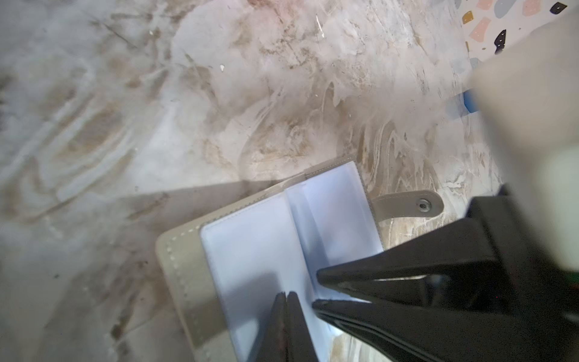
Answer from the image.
Ignoring sideways offset, the card holder at column 250, row 250 is ahead of the fingertips along the tool axis by 0.6in.
For pointing at the card holder at column 250, row 250, the required shift in the wrist image is up.
The card holder at column 250, row 250 lies to the gripper's left.
